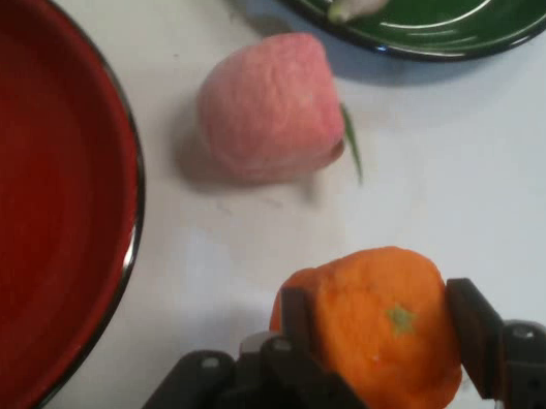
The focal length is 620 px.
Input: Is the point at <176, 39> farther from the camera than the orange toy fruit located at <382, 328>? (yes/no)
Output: yes
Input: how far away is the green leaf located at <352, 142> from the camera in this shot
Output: The depth is 330 millimeters.
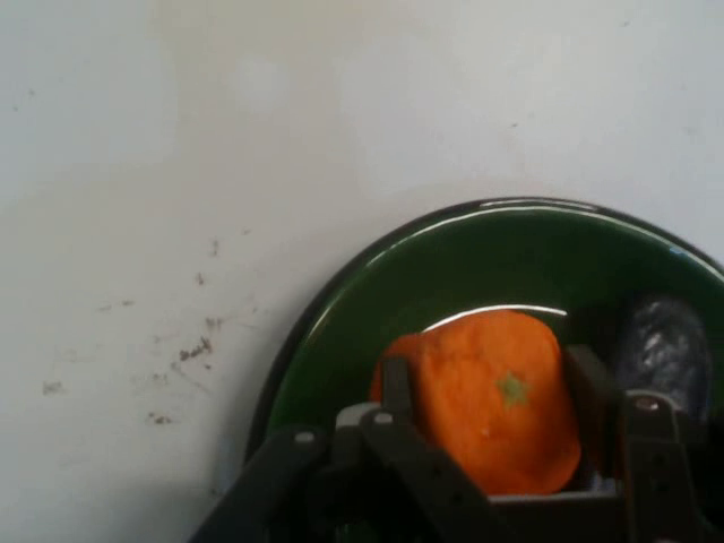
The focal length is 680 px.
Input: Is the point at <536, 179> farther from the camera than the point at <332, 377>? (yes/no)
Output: yes
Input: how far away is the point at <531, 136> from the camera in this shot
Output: The depth is 312 millimeters.
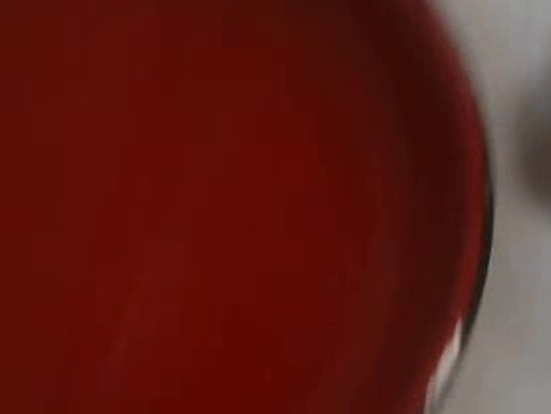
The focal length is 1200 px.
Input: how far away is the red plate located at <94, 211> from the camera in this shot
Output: The depth is 393 millimeters.
